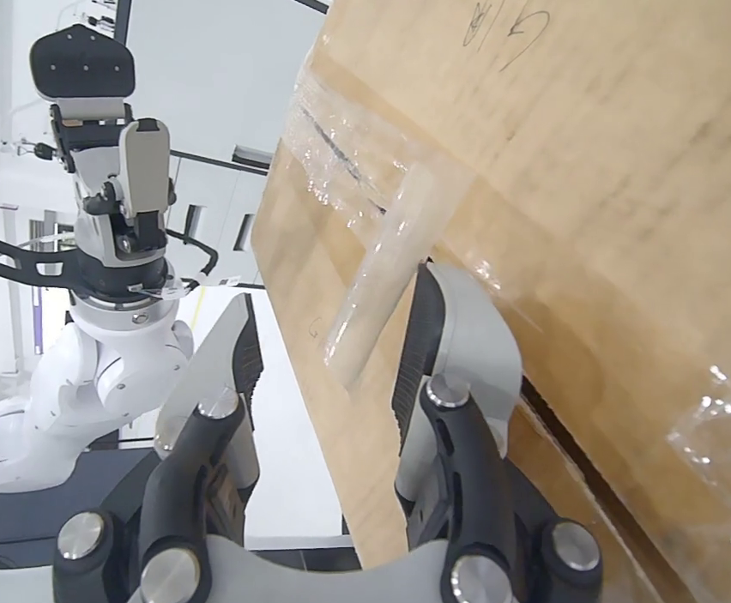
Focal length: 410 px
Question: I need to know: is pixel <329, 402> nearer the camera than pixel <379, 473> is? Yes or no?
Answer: no

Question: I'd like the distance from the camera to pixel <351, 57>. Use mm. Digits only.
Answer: 225

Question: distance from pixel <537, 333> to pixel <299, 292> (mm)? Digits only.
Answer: 153

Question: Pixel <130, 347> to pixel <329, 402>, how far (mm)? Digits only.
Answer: 190

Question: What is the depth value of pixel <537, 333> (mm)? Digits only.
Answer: 129

